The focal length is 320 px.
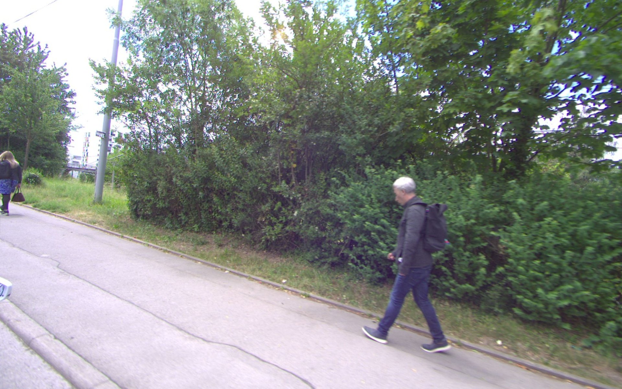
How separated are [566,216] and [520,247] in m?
0.66

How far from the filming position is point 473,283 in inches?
195

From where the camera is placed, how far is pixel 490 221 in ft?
14.7

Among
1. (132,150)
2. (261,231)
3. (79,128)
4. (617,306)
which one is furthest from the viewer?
(79,128)

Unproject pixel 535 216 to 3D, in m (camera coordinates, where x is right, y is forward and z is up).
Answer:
(3.01, 4.32, -0.17)

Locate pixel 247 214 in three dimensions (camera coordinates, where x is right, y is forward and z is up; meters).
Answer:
(-1.45, 7.10, -0.24)

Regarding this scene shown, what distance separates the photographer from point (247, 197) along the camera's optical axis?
6.70 metres

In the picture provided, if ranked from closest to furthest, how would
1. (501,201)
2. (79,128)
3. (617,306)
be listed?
(617,306)
(501,201)
(79,128)

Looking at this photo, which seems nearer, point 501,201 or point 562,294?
point 562,294

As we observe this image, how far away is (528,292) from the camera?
4.21 m

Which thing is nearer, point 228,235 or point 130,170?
point 228,235

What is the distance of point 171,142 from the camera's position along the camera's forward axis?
8.99 metres

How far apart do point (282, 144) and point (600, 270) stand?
5164 mm

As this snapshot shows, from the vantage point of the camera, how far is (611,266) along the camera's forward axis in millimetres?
3993

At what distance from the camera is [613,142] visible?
4.34 metres

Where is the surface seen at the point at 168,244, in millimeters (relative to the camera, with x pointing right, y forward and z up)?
(-3257, 7264, -895)

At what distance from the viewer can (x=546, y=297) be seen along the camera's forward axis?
3.98 m

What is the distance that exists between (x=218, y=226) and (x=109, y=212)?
14.9ft

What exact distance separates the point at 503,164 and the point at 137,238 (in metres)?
8.52

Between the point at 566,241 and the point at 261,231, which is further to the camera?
the point at 261,231

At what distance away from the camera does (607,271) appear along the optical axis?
3.81 meters

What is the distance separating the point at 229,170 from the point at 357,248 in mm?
3273

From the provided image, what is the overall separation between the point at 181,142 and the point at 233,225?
307 centimetres
